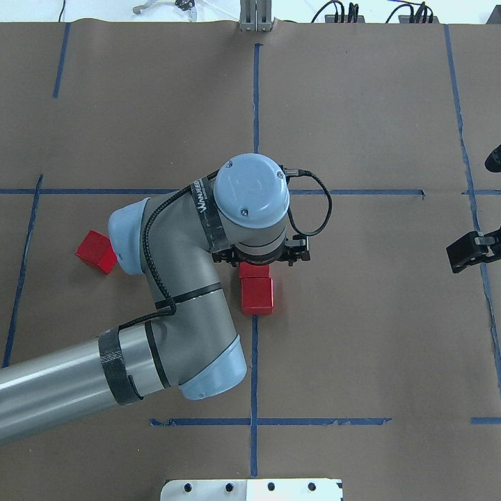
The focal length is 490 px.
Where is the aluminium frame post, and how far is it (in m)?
(255, 15), 0.993 m
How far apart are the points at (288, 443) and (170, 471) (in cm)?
18.2
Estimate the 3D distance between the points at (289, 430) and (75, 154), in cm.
63.2
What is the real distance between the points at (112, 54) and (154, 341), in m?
0.745
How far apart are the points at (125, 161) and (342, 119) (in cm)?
42.6
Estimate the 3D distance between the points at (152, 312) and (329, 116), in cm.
50.5
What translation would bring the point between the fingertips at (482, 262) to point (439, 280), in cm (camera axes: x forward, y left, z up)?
14.8, 0.9, -3.4
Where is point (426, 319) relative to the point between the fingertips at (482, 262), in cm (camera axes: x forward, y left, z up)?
12.4, 3.9, -9.9
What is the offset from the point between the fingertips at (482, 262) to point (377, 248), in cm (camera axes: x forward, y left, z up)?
16.5, 11.3, 2.0
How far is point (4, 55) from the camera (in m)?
1.004
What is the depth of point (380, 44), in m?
1.022
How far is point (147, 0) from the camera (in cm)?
119.7
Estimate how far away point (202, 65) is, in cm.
99.4
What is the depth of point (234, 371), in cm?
51.3
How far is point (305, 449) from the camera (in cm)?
74.2
